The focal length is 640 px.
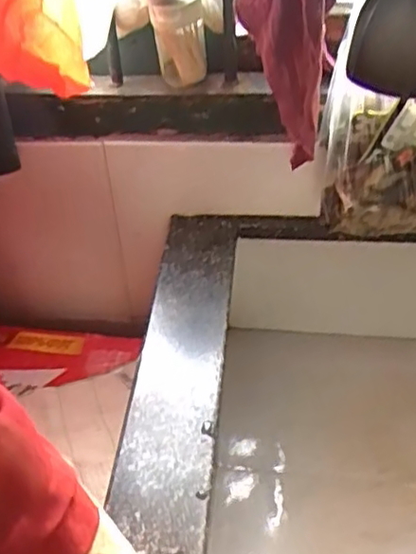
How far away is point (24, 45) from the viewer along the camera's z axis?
0.538 metres

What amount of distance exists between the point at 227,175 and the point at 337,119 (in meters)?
0.149

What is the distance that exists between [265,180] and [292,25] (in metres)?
0.165

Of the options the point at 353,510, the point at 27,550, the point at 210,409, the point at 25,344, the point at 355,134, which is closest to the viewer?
the point at 27,550

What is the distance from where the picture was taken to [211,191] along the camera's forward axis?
0.697 m

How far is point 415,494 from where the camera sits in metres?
0.644

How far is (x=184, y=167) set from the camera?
68.9cm

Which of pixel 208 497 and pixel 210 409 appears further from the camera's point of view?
pixel 210 409

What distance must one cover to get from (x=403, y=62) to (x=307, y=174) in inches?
7.11

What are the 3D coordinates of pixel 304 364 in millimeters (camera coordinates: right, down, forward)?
(115, 104, 757)

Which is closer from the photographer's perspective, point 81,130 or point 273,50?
point 273,50

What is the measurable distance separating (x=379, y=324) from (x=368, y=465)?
0.191m

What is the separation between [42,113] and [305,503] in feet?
1.619

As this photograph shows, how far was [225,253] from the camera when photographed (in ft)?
2.170

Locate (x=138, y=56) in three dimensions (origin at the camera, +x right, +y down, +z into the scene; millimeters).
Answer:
(-74, -232, 689)

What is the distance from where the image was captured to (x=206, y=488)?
1.483 ft

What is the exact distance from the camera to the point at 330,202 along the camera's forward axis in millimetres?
603

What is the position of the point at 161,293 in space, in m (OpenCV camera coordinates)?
(-0.046, 0.016, 0.623)

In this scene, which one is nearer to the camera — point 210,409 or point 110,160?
point 210,409

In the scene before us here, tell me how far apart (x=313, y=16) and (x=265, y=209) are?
8.43 inches

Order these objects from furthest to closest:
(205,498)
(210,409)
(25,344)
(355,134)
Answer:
(25,344) > (355,134) > (210,409) > (205,498)

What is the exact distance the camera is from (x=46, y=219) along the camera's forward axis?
738 mm

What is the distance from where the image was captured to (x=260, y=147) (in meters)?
0.658
